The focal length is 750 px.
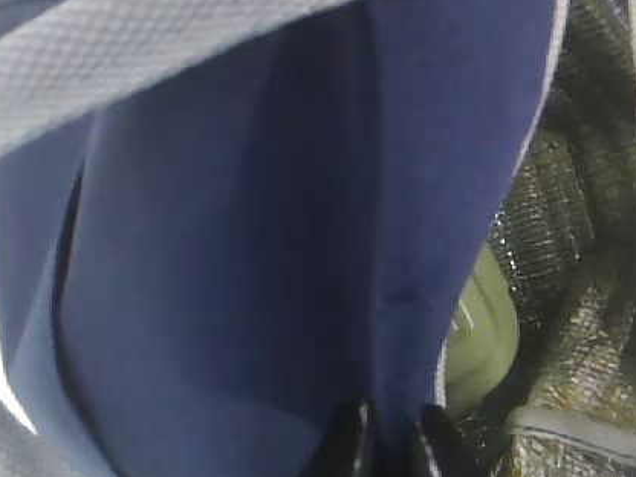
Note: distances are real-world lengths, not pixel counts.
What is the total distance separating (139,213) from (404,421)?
53 millimetres

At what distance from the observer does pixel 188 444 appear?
127 mm

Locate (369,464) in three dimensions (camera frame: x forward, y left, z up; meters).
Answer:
(0.098, -0.007, -0.030)

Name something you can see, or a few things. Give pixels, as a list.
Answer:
- lunch box [486,338]

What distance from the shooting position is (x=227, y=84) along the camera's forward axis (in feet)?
0.38

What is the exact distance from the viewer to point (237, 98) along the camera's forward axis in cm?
11.5

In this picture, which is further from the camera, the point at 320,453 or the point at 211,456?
the point at 211,456

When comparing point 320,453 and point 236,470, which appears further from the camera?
point 236,470

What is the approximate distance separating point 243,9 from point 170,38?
0.01 m

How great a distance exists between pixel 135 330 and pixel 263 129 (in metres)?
0.04

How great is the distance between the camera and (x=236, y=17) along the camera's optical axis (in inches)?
4.20

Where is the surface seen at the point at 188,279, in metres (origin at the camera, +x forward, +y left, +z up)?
(0.121, 0.020, -0.006)

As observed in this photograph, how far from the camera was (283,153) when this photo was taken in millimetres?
115

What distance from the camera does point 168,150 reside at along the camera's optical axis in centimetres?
11.9

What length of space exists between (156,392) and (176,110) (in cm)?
4.6

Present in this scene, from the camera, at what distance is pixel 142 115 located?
120 millimetres

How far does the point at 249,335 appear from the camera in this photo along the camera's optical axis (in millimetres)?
120
